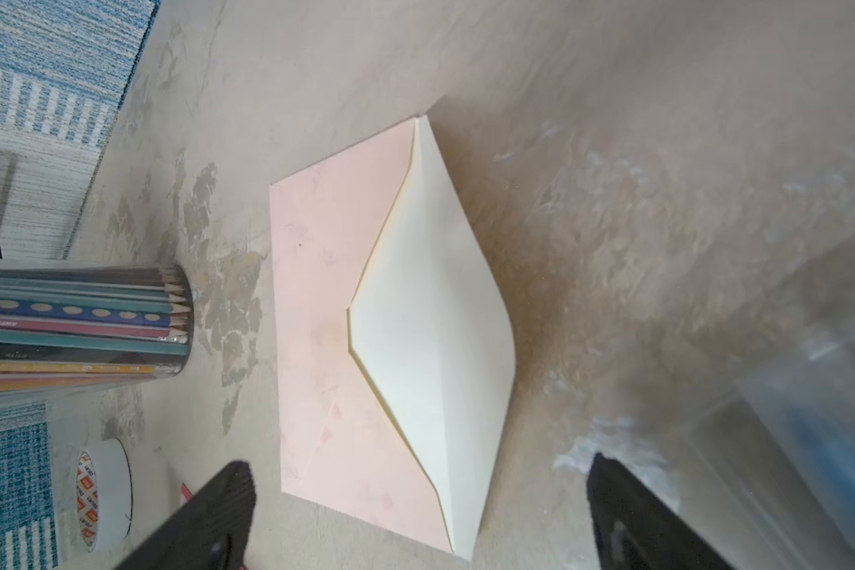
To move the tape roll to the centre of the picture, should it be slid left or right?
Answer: Right.
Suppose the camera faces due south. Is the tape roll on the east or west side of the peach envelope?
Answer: East.
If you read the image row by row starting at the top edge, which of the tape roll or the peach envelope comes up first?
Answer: The peach envelope.
